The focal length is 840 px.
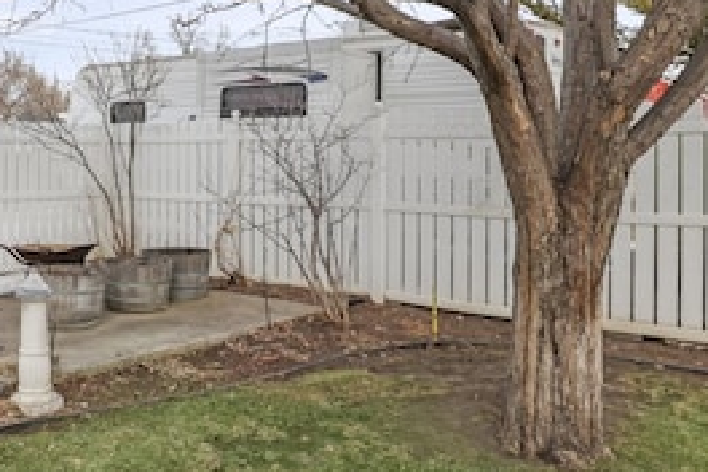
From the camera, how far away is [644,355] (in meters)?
6.62

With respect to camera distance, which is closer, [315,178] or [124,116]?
[315,178]

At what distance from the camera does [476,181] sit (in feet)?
24.8

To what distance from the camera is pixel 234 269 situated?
8992mm

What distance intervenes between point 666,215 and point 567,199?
291 cm

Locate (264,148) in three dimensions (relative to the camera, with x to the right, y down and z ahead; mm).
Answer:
(-918, -873, 8458)

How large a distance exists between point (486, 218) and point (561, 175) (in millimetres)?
3274

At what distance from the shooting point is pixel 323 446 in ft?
14.2

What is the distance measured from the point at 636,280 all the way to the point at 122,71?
714 cm

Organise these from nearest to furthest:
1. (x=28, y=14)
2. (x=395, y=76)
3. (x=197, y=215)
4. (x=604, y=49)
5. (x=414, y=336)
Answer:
(x=28, y=14) < (x=604, y=49) < (x=414, y=336) < (x=197, y=215) < (x=395, y=76)

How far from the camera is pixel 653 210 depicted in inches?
272

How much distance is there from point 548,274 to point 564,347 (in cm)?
34

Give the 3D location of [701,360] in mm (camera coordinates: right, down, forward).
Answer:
(2272, 839, 6536)

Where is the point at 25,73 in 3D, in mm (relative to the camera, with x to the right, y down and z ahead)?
(-10623, -5296, 25811)

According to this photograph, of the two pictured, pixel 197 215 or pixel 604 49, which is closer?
pixel 604 49

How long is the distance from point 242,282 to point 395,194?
1.96m

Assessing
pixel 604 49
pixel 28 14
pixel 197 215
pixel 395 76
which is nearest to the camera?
pixel 28 14

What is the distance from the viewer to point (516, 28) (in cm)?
410

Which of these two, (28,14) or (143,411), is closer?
(28,14)

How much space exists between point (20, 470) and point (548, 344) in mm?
2523

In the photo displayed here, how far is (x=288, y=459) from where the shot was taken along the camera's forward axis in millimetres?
4115

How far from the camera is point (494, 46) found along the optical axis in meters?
3.96

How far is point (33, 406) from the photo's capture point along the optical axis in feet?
14.9
